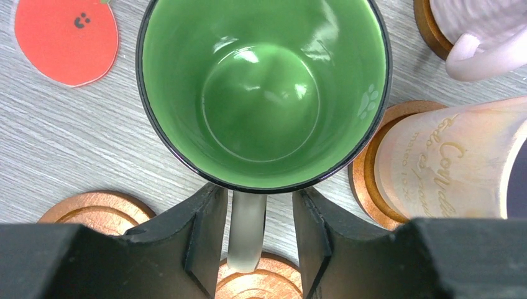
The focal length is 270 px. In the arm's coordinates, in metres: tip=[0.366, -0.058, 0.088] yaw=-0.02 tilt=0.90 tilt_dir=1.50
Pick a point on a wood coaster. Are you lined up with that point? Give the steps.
Wood coaster: at (109, 211)
Going straight down, the gripper lands at: (258, 183)
Error right in the picture ≈ -0.113 m
Error up in the picture ≈ -0.027 m
Picture right, in the arm's axes = (cos(yaw), sin(yaw)) = (cos(-0.02), sin(-0.02)) = (1.000, -0.020)
Picture up, in the arm's axes = (-sin(yaw), cos(yaw)) = (0.020, 1.000)
Move = error right × picture right + error up × picture up = -0.113 × (1.000, -0.020) + (-0.027) × (0.020, 1.000) = (-0.114, -0.025) m
Target = tip + move = (0.366, -0.058) + (-0.114, -0.025) = (0.252, -0.083) m
Distance to move = √((-0.114)² + (-0.025)²) = 0.117 m
Lined up (within 0.02 m)? 0.117 ≥ 0.02, so no
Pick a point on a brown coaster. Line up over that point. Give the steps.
Brown coaster: at (386, 217)
Going straight down, the gripper lands at: (258, 183)
Error right in the picture ≈ 0.106 m
Error up in the picture ≈ -0.033 m
Picture right, in the arm's axes = (cos(yaw), sin(yaw)) = (cos(-0.02), sin(-0.02)) = (1.000, -0.020)
Picture up, in the arm's axes = (-sin(yaw), cos(yaw)) = (0.020, 1.000)
Move = error right × picture right + error up × picture up = 0.106 × (1.000, -0.020) + (-0.033) × (0.020, 1.000) = (0.105, -0.035) m
Target = tip + move = (0.366, -0.058) + (0.105, -0.035) = (0.471, -0.093) m
Distance to move = √(0.105² + (-0.035)²) = 0.111 m
Lined up to begin with (within 0.02 m)? 0.111 ≥ 0.02, so no
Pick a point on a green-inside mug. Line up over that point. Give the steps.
Green-inside mug: at (264, 71)
Going straight down, the gripper lands at: (258, 183)
Error right in the picture ≈ 0.005 m
Error up in the picture ≈ 0.072 m
Picture right, in the arm's axes = (cos(yaw), sin(yaw)) = (cos(-0.02), sin(-0.02)) = (1.000, -0.020)
Picture up, in the arm's axes = (-sin(yaw), cos(yaw)) = (0.020, 1.000)
Move = error right × picture right + error up × picture up = 0.005 × (1.000, -0.020) + 0.072 × (0.020, 1.000) = (0.006, 0.072) m
Target = tip + move = (0.366, -0.058) + (0.006, 0.072) = (0.372, 0.014) m
Distance to move = √(0.006² + 0.072²) = 0.072 m
Lined up to begin with (within 0.02 m)? 0.072 ≥ 0.02, so no
